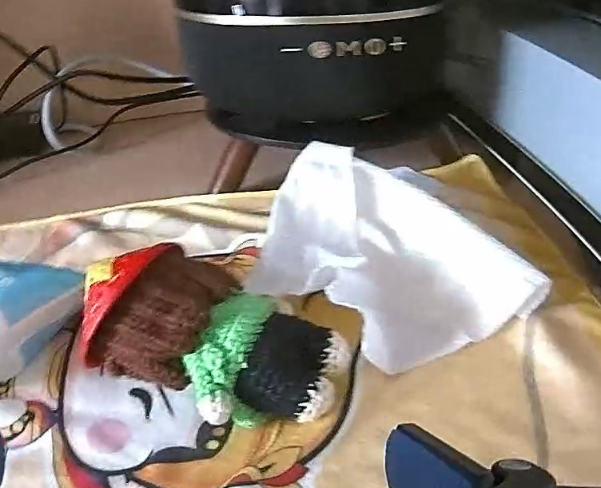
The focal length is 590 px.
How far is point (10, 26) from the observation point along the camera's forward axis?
0.522m

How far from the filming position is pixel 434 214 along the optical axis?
340 millimetres

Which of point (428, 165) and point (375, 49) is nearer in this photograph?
point (375, 49)

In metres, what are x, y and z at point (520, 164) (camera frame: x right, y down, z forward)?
(0.170, -0.061, 0.430)

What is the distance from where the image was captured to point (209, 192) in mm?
442

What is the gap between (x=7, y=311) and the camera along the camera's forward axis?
0.275 metres

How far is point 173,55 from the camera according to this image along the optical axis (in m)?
0.577

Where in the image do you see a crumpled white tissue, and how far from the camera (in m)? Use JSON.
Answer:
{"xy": [384, 263], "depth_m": 0.327}

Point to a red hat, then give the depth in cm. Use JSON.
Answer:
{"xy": [117, 294], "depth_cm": 25.2}

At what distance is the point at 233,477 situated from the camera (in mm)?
239

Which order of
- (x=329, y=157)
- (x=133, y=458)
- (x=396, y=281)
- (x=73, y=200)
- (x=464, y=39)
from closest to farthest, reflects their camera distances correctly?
(x=133, y=458)
(x=396, y=281)
(x=329, y=157)
(x=73, y=200)
(x=464, y=39)

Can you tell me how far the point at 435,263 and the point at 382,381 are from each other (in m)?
0.080

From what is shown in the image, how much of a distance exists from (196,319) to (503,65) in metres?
0.337

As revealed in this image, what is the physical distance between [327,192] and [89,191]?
0.228 metres

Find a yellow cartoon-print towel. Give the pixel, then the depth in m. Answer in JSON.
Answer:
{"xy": [576, 390], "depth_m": 0.274}

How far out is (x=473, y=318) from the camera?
1.021 feet

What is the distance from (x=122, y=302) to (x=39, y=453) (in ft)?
0.278

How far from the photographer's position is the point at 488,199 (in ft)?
1.431

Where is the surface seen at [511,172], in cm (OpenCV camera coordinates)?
(16.7, -5.7, 44.6)

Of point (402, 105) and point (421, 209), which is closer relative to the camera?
point (421, 209)
